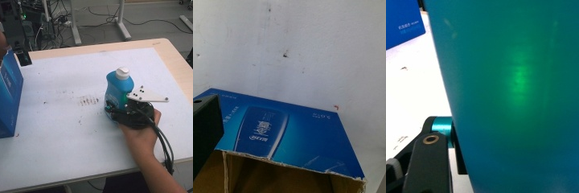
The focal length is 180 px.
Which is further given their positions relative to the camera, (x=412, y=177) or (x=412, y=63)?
(x=412, y=63)

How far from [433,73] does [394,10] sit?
16.7 cm

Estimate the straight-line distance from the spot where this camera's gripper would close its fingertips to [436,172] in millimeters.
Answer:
67

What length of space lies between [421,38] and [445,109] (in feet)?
0.795

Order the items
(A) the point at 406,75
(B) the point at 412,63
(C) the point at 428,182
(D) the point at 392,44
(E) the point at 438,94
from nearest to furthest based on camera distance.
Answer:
(C) the point at 428,182 → (E) the point at 438,94 → (A) the point at 406,75 → (B) the point at 412,63 → (D) the point at 392,44

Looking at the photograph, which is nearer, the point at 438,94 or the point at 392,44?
the point at 438,94

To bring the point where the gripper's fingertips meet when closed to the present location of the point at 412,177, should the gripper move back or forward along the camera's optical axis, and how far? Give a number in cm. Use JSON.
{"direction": "back", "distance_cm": 5.4}

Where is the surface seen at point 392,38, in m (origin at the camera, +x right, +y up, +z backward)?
(-0.166, 0.109, -0.349)

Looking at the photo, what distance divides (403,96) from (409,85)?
0.024 metres

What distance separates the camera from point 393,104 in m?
0.219

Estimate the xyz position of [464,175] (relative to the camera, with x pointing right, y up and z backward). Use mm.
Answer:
(-13, -61, -136)

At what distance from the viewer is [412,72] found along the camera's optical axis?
273 millimetres

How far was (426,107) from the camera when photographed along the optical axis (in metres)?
0.208

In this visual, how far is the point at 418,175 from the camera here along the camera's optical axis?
5.8cm

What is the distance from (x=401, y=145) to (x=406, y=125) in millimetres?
26

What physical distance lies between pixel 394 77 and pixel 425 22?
0.254 meters

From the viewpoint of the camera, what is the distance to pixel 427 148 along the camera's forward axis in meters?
0.070

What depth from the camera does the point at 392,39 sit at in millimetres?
348

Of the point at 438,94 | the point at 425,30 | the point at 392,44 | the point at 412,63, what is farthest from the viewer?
the point at 425,30

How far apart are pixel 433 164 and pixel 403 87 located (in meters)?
0.206

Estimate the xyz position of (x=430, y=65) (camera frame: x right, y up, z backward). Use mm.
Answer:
(-80, 49, -286)

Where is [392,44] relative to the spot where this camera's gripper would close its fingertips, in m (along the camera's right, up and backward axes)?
(-0.192, 0.104, -0.241)

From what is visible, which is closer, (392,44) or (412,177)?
(412,177)

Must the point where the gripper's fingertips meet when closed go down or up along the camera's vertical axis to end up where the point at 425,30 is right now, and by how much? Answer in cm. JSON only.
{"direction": "up", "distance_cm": 15.7}

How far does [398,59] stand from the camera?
0.314 metres

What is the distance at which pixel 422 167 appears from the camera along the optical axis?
6.0 cm

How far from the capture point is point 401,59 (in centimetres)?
31.2
